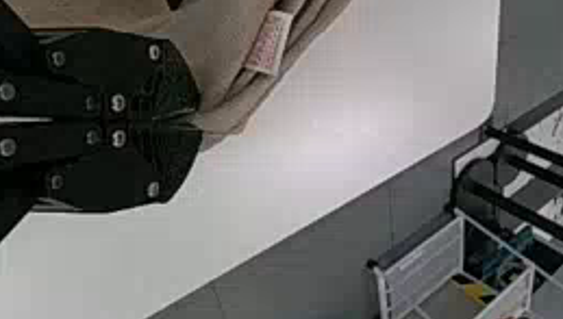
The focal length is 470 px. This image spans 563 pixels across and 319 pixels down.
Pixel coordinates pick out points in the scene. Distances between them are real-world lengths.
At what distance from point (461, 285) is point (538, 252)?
1.716ft

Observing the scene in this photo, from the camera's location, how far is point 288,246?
1801 millimetres

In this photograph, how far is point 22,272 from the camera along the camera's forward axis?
45.5cm

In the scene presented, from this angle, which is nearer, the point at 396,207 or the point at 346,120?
the point at 346,120

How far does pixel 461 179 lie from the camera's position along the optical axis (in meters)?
2.22

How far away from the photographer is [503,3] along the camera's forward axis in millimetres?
1958

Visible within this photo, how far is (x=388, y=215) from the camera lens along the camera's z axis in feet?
6.77

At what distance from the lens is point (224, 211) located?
0.54m

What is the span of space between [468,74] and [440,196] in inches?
65.44

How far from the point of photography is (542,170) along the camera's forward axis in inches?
89.99

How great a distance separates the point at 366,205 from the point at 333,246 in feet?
0.70

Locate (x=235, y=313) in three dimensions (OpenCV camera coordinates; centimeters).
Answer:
(-15.4, 55.0, 179.4)

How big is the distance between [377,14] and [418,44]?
89 millimetres

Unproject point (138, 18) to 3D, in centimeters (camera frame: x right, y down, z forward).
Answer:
(-11.8, -11.8, 40.8)

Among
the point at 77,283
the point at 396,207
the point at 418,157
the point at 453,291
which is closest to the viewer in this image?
the point at 77,283

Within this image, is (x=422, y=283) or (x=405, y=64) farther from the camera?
(x=422, y=283)

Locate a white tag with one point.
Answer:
[268,44]

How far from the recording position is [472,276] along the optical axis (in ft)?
8.01
